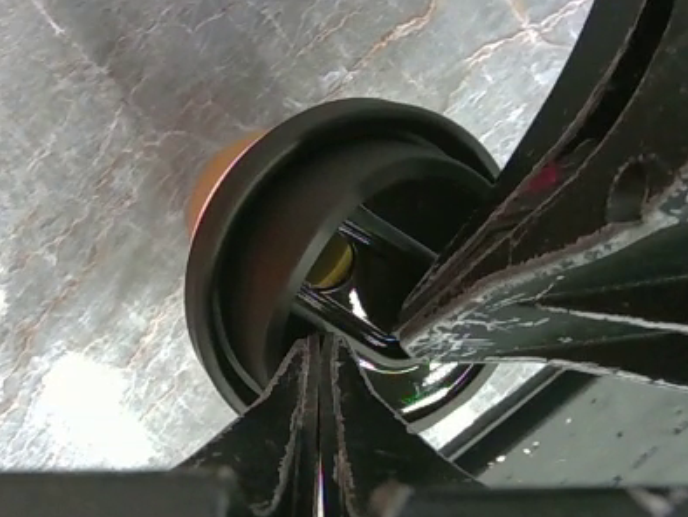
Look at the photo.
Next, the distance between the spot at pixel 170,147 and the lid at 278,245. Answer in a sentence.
The real-world distance between the spot at pixel 170,147 and the lid at 278,245 is approximately 10.6 centimetres.
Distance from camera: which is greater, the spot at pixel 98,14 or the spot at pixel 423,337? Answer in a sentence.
Of the spot at pixel 98,14 and the spot at pixel 423,337, the one farther from the camera is the spot at pixel 98,14.
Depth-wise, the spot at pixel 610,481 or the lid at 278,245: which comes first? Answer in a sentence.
Of the two, the spot at pixel 610,481 and the lid at 278,245, the one nearest the camera is the lid at 278,245.
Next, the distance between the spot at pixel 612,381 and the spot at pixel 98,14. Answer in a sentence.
A string stretched from the spot at pixel 612,381 to the spot at pixel 98,14 would measure 28.0 centimetres.
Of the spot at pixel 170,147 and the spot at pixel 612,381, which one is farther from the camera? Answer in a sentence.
Measured from the camera, the farther of the spot at pixel 612,381 and the spot at pixel 170,147 is the spot at pixel 612,381.
